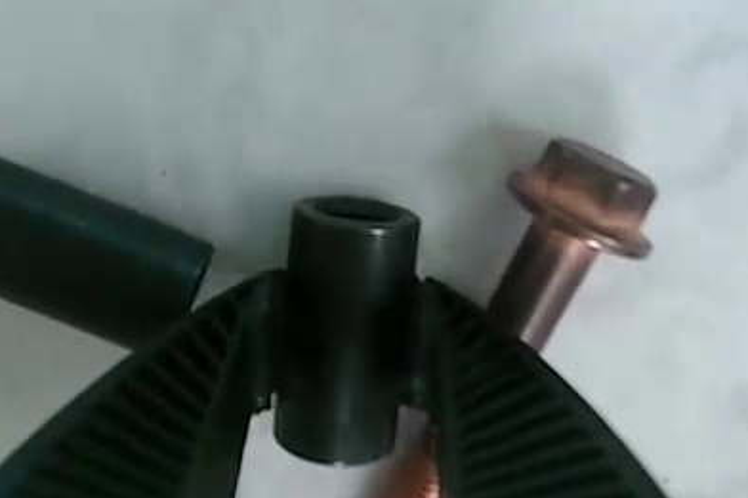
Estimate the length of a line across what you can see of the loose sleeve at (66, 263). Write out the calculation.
True span: about 2.1 cm
Edge pixels: (45, 316), (93, 195)
Apparent span = sqrt((93 - 45)^2 + (316 - 195)^2) = 130 px
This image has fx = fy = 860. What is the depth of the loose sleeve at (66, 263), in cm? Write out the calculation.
Depth = focal length * true span / apparent span = 860 * 2.1 / 130 = 13.9 cm
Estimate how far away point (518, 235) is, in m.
0.142
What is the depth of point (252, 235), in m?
0.144
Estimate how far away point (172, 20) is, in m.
0.134
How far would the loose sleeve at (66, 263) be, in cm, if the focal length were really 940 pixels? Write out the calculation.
Depth = focal length * true span / apparent span = 940 * 2.1 / 130 = 15.2 cm
